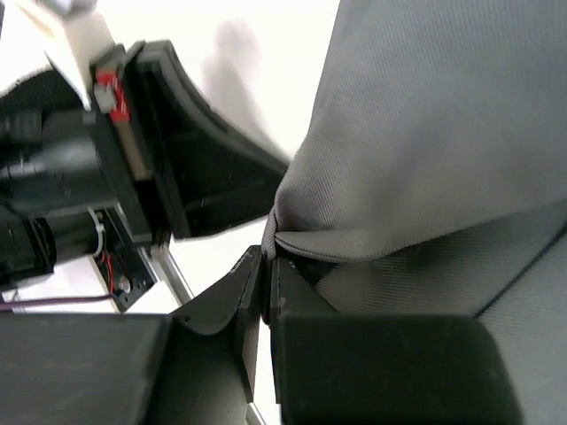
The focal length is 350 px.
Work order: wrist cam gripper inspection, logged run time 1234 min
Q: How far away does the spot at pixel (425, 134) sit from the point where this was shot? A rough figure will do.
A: approx. 0.11 metres
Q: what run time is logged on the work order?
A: 1234 min
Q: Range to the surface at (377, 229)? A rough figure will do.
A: approx. 0.12 metres
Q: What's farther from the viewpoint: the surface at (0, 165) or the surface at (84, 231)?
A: the surface at (84, 231)
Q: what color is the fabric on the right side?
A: dark grey
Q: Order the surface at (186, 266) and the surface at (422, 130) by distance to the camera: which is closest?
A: the surface at (422, 130)
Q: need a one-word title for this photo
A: Gripping
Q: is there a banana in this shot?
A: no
